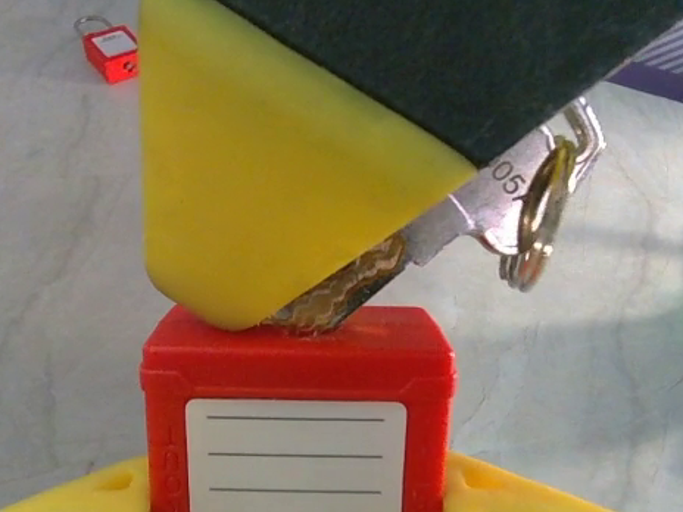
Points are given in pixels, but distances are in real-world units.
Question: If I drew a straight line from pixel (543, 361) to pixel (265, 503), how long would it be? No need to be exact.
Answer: 30 cm

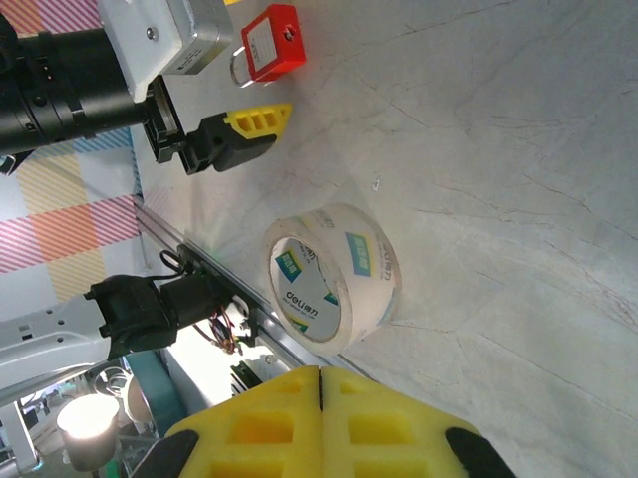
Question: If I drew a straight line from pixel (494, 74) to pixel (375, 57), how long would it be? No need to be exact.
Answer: 8 cm

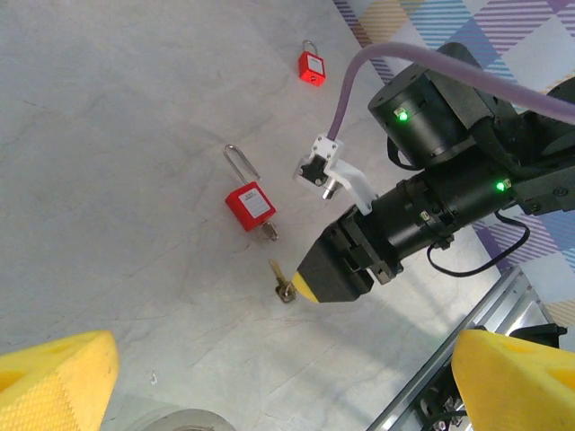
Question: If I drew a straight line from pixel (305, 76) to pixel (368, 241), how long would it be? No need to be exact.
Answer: 38 cm

